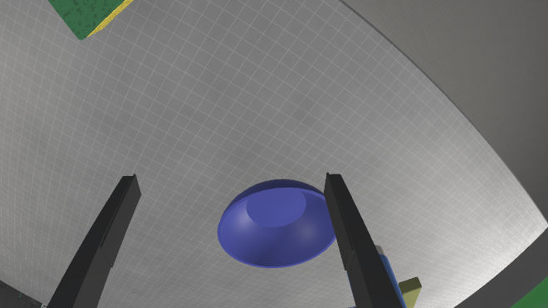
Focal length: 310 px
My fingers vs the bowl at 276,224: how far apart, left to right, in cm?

Right 3 centimeters

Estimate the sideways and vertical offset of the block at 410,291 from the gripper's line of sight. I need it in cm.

Right 25 centimeters, down 33 centimeters

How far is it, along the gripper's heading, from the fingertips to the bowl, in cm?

Around 13 centimeters

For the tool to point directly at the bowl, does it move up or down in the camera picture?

Down

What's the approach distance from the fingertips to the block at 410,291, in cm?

Around 12 centimeters

